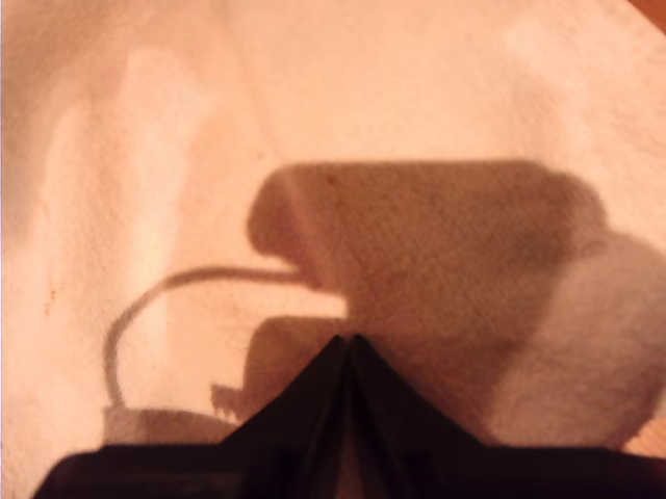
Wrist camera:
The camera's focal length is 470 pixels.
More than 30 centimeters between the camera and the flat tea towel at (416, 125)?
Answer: no
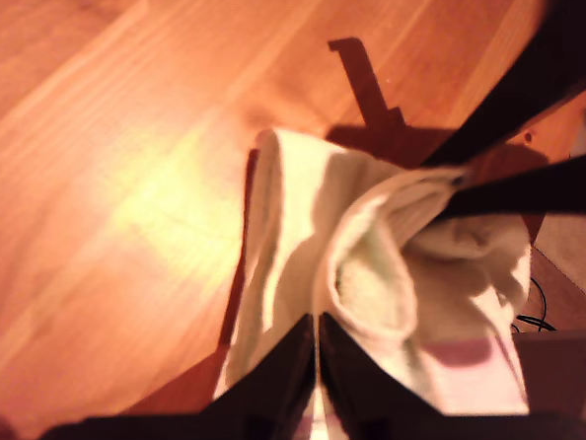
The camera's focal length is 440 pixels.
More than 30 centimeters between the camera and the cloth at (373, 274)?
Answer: no
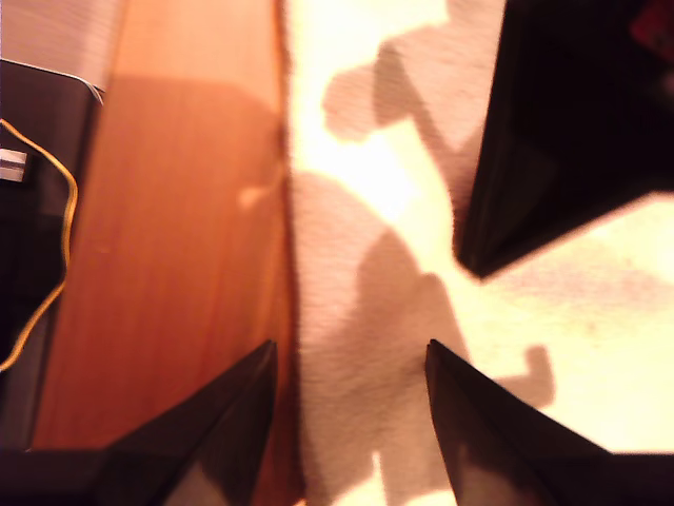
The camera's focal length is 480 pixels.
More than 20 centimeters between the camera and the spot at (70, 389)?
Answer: no
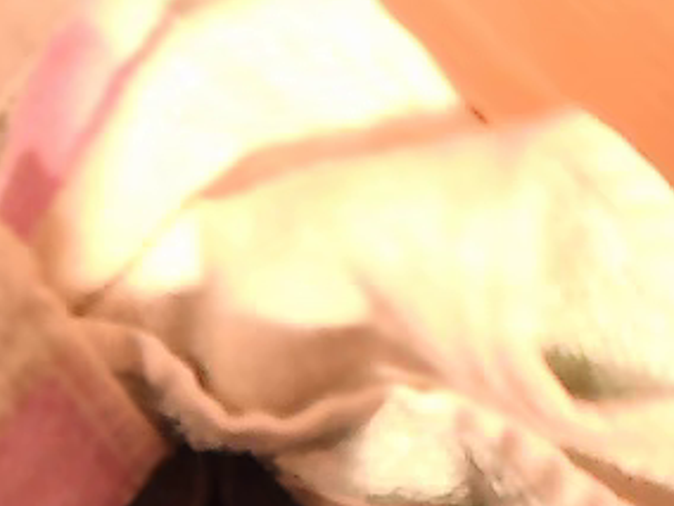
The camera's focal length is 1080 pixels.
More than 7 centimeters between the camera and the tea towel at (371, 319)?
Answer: yes
